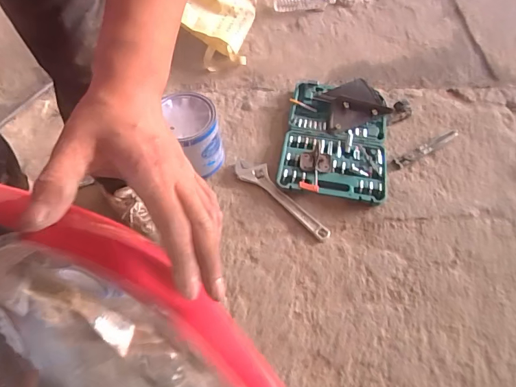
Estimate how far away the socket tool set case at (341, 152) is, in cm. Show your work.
Edges: (331, 85), (331, 196)
Real size ≈ 30.2 cm
Size in the image = 196 - 85 = 111 px
Focal length ≈ 400 px
Depth = focal length * real size / size in the image = 400 * 30.2 / 111 = 108.8 cm
